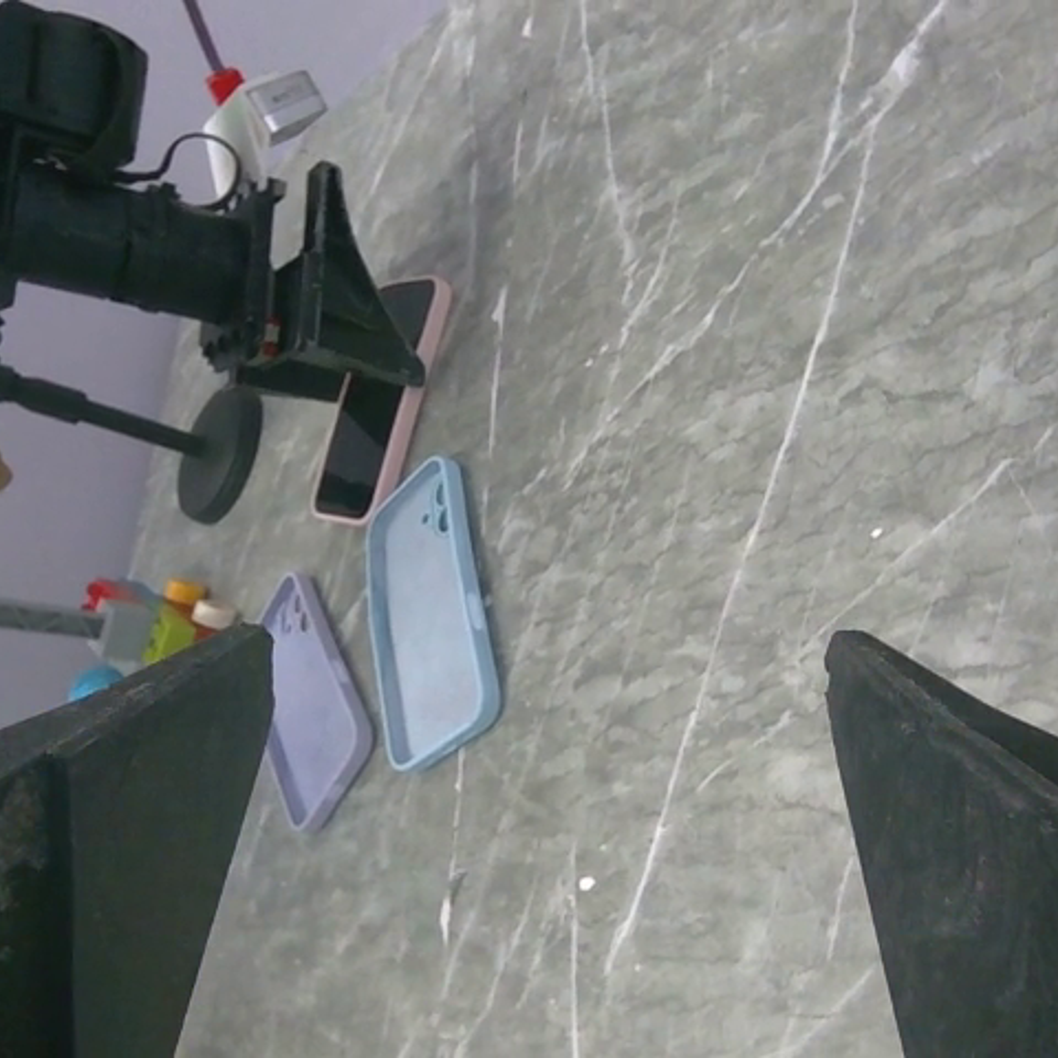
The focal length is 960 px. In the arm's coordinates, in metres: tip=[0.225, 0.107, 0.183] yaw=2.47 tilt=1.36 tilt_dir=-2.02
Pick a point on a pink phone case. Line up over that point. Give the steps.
Pink phone case: at (444, 292)
Where the gripper would land: (1024, 765)
Offset right in the picture ≈ -0.280 m
Offset up in the picture ≈ 0.299 m
Picture right, in the arm's axes = (cos(yaw), sin(yaw)) = (cos(2.47), sin(2.47)) = (-0.783, 0.622)
Picture up, in the arm's axes = (-sin(yaw), cos(yaw)) = (-0.622, -0.783)
Move = offset right * picture right + offset up * picture up = -0.280 * (-0.783, 0.622) + 0.299 * (-0.622, -0.783) = (0.033, -0.408) m
Goal = tip + move = (0.225, 0.107) + (0.033, -0.408) = (0.258, -0.301) m
Distance to move = sqrt(0.033^2 + (-0.408)^2) = 0.409 m
Lined up before the move (within 0.02 m)? 0.409 >= 0.02, so no
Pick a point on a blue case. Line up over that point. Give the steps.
Blue case: at (437, 673)
Where the gripper would land: (1024, 765)
Offset right in the picture ≈ -0.268 m
Offset up in the picture ≈ 0.072 m
Picture right, in the arm's axes = (cos(yaw), sin(yaw)) = (cos(2.47), sin(2.47)) = (-0.783, 0.622)
Picture up, in the arm's axes = (-sin(yaw), cos(yaw)) = (-0.622, -0.783)
Move = offset right * picture right + offset up * picture up = -0.268 * (-0.783, 0.622) + 0.072 * (-0.622, -0.783) = (0.165, -0.223) m
Goal = tip + move = (0.225, 0.107) + (0.165, -0.223) = (0.390, -0.116) m
Distance to move = sqrt(0.165^2 + (-0.223)^2) = 0.277 m
Lined up before the move (within 0.02 m)? 0.277 >= 0.02, so no
